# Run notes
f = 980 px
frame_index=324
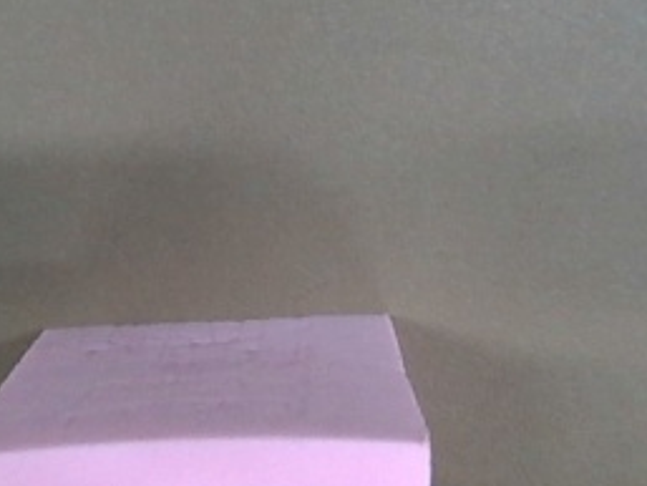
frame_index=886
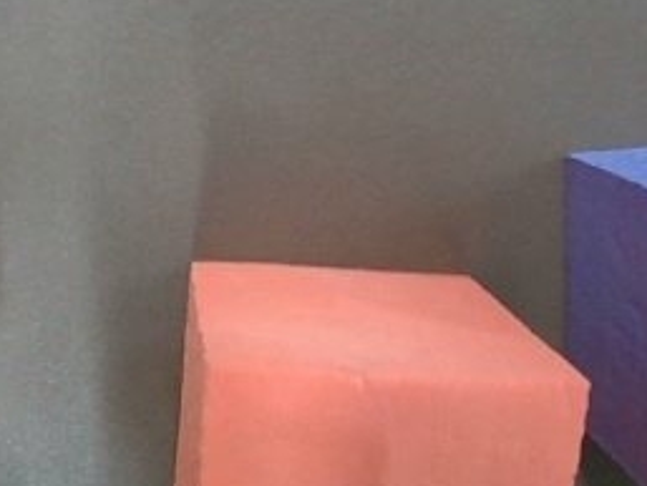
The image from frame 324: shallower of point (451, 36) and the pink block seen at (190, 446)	the pink block seen at (190, 446)
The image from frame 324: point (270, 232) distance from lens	17.3 centimetres
